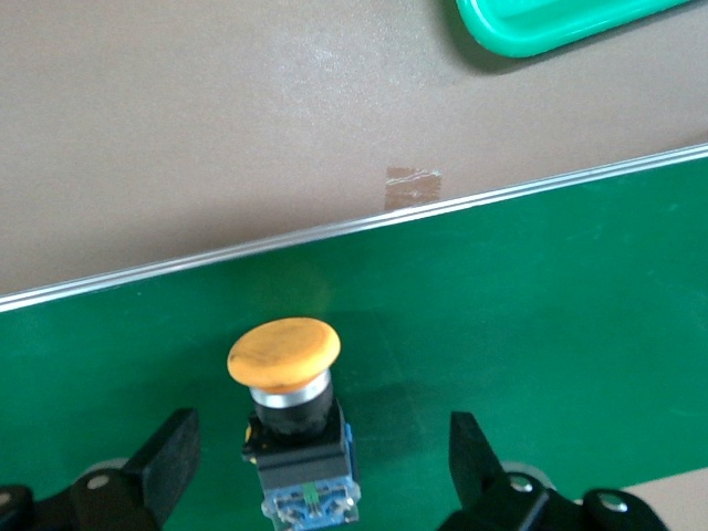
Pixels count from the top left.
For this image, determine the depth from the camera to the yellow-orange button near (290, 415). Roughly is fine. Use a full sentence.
The yellow-orange button near (290, 415) sits 14 cm from the camera.
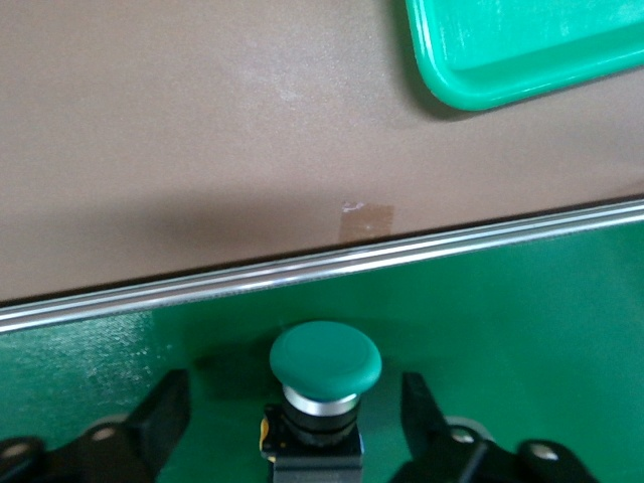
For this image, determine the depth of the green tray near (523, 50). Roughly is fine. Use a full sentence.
The green tray near (523, 50) sits 21 cm from the camera.
